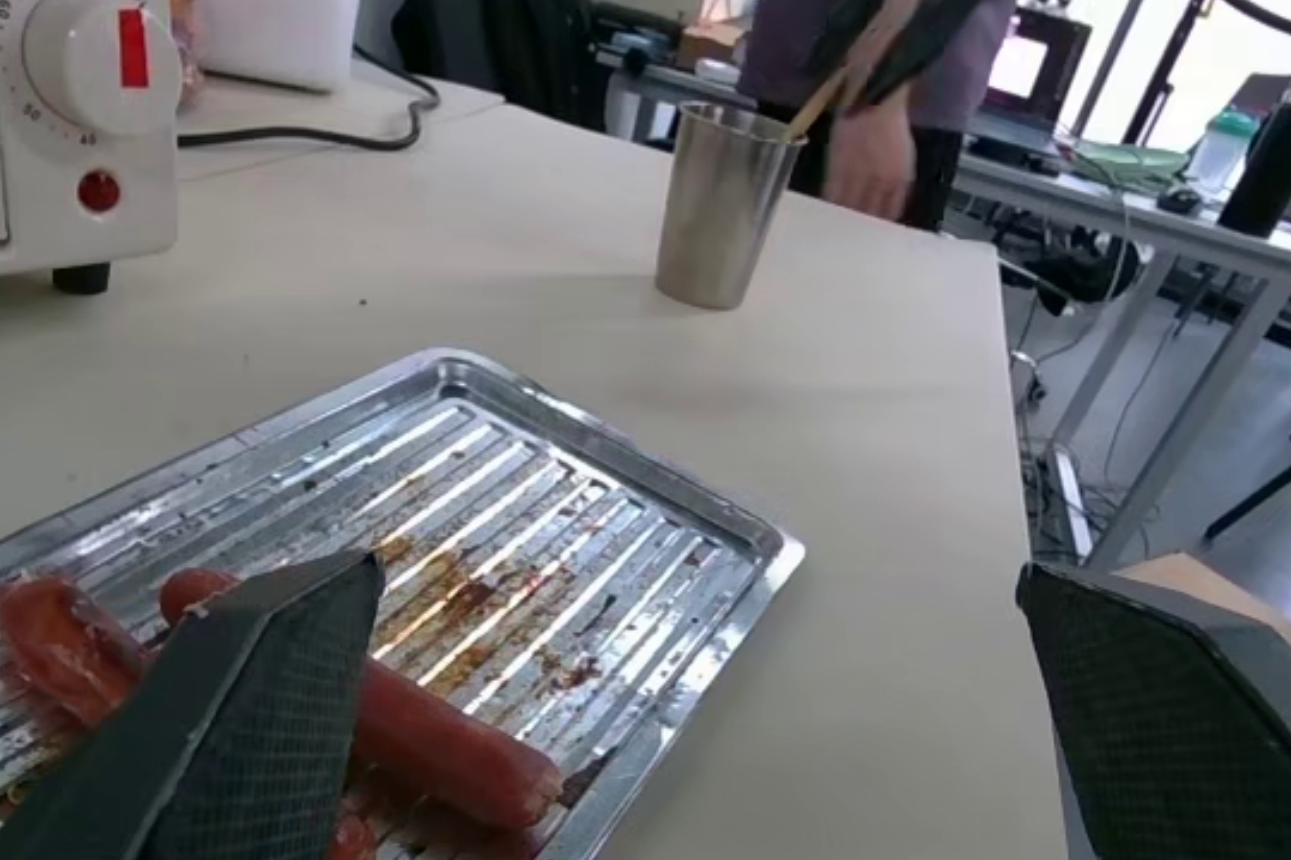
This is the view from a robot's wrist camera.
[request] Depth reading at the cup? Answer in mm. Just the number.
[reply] 439
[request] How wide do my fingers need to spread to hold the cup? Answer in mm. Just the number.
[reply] 51
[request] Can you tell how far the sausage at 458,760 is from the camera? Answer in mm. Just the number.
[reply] 184
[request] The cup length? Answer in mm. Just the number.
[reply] 99
